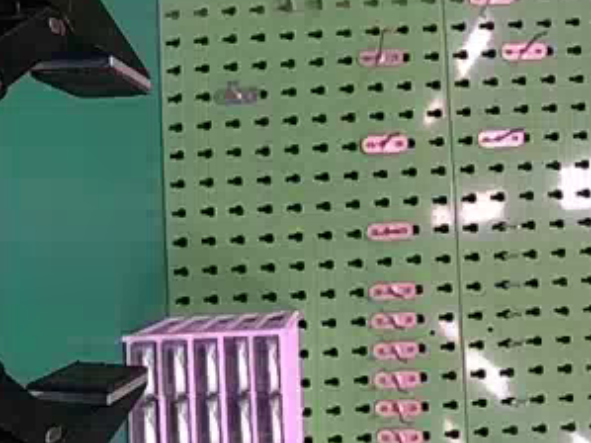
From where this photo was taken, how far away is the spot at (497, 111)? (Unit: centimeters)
~72.8cm
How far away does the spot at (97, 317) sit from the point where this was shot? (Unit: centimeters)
~54.8cm
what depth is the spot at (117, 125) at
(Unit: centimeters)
~61.6cm
